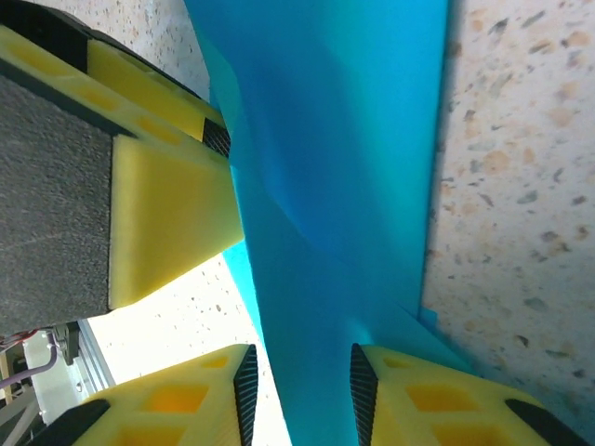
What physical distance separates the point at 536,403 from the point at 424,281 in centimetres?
3.2

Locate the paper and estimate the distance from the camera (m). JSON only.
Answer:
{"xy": [344, 138], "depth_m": 0.095}

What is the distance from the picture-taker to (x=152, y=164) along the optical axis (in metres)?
0.064

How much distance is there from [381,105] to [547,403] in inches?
2.81

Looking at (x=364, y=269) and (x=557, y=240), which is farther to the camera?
(x=364, y=269)

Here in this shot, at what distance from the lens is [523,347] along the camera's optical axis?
0.237 ft

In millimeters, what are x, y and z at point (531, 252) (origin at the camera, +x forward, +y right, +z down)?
(69, 44, 5)

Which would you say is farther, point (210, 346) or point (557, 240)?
point (210, 346)

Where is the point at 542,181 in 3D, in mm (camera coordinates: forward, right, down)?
(66, 44, -8)

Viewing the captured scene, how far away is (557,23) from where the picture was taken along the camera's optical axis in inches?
2.40

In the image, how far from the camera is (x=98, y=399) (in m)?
0.063

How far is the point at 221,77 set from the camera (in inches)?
4.88

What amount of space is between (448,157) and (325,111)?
0.119 feet

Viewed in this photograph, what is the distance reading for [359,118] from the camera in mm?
91

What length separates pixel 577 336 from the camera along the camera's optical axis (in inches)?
2.57

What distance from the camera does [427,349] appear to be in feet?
0.281

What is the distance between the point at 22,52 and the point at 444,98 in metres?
0.081

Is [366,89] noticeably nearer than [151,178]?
No
